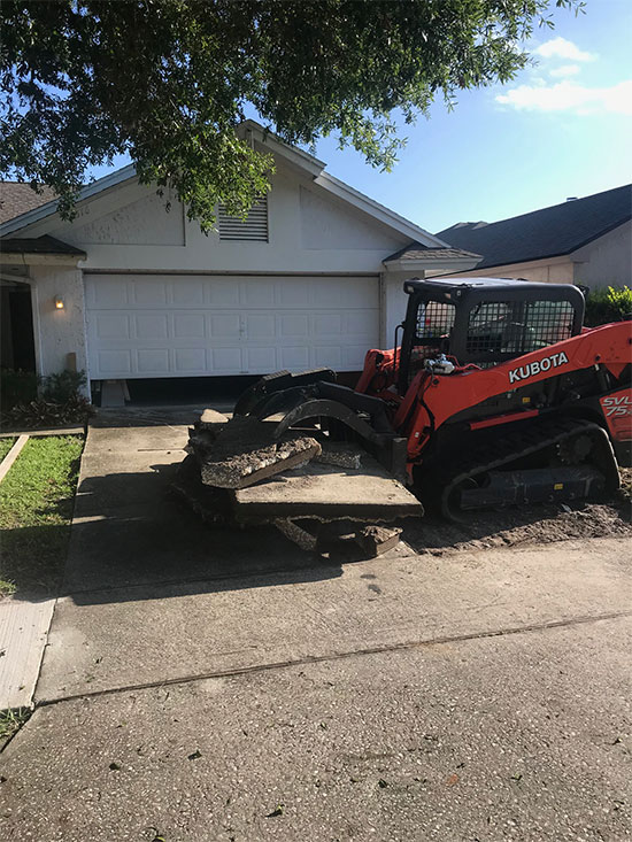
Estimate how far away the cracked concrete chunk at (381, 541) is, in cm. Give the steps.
Opposite edges: (354, 537), (400, 537)
Actual size ≈ 37.9 cm
Size in the image = 400 - 354 = 46 px
Focal length ≈ 620 px
Distance = focal length · actual size / size in the image = 620 · 37.9 / 46 = 510.8 cm
